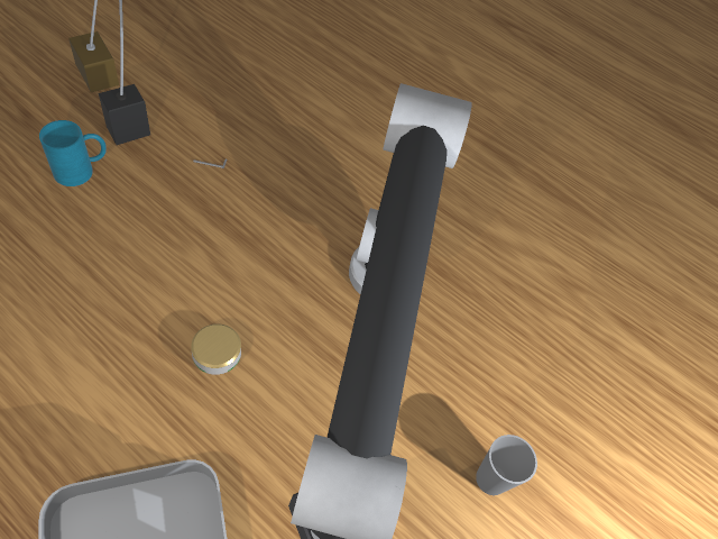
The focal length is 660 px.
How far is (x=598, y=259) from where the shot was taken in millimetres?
1407

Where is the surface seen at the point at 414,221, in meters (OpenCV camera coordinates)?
(0.073, -0.062, 0.865)

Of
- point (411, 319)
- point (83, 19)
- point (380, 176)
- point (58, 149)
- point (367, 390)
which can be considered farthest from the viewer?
point (83, 19)

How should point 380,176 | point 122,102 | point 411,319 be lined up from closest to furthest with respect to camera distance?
point 411,319
point 122,102
point 380,176

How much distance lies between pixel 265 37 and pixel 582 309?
1004 millimetres

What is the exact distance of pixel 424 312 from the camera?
4.183 ft

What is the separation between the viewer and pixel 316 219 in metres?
1.36

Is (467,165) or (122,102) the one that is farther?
(467,165)

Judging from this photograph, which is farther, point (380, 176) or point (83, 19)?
point (83, 19)

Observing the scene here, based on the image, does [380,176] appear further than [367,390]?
Yes

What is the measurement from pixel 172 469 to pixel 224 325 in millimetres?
262

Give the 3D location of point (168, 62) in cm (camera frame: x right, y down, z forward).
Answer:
(-44.8, -48.8, 155.7)

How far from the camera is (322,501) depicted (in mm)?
695

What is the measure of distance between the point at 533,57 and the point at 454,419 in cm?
105.9

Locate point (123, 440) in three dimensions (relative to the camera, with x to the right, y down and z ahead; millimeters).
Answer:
(-378, 275, 1064)

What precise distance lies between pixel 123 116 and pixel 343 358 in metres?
0.67

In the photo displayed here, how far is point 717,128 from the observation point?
1.70 meters

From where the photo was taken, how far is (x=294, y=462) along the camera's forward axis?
1083 millimetres

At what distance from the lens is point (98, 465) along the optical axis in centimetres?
103.8

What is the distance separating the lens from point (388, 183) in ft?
3.01

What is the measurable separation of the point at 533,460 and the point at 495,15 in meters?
1.29

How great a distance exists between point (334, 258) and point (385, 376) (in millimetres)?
571

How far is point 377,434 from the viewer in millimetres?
741
